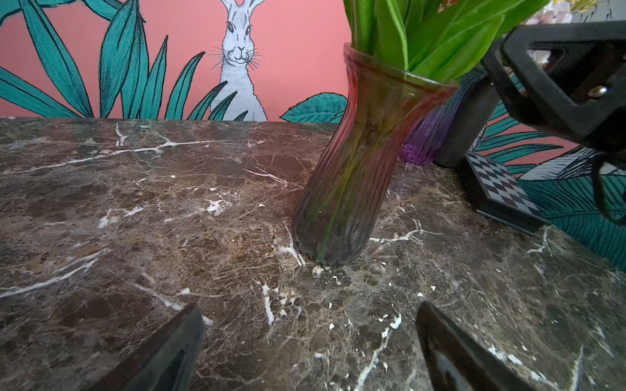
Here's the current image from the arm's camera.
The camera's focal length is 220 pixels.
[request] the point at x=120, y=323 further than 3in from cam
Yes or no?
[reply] Yes.
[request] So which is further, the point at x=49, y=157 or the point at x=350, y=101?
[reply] The point at x=49, y=157.
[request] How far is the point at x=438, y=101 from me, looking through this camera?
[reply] Approx. 6.5in.
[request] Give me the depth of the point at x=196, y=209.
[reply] Approx. 11.5in.
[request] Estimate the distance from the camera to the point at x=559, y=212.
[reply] Approx. 22.1in.
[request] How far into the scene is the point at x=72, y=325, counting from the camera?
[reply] Approx. 7.0in.
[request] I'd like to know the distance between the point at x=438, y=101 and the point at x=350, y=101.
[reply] Approx. 2.7in.
